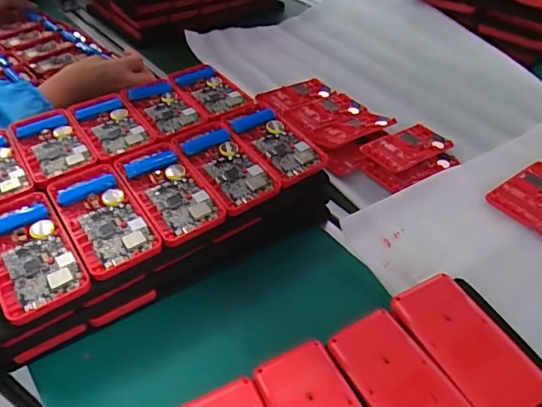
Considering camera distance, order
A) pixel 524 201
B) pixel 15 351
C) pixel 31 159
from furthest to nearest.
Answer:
pixel 524 201
pixel 31 159
pixel 15 351

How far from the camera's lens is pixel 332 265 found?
0.456m

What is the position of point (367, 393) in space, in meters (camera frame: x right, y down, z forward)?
(0.072, 0.141, 0.331)

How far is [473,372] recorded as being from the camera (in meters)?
0.337

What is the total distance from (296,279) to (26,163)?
0.289 meters

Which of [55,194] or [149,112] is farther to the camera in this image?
[149,112]

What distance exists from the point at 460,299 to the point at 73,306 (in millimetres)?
322

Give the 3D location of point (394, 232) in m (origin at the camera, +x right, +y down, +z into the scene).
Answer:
(0.127, 0.030, 0.458)

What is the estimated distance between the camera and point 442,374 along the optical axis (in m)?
0.335

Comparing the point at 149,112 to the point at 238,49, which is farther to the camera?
the point at 238,49

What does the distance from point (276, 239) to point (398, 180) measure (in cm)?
16.4

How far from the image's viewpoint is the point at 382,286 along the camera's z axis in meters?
0.430

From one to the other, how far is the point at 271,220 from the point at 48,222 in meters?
0.201

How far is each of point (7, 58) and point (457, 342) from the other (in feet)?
2.433

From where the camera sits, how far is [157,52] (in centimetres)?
80.4

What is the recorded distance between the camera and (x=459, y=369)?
338 mm

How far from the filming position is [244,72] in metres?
0.909

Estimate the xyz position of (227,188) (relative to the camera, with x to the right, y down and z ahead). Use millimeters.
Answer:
(-43, -15, 432)

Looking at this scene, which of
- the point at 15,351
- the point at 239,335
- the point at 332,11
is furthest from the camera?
the point at 332,11

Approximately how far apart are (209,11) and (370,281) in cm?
68.4

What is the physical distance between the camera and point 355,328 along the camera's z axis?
0.363 m

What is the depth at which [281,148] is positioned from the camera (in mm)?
471

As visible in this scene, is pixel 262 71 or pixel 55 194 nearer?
pixel 55 194
